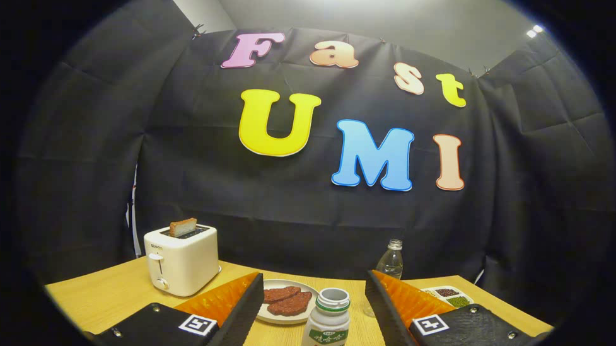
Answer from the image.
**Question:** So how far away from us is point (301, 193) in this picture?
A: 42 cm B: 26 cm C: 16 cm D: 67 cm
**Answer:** D

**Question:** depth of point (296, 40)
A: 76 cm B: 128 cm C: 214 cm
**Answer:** A

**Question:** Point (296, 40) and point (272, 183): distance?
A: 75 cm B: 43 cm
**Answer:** A

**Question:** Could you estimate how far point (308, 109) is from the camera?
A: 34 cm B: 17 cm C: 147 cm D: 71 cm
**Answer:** D

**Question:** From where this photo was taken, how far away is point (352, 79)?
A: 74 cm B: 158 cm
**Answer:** A

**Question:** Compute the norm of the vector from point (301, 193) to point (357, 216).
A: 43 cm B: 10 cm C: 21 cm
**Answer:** C

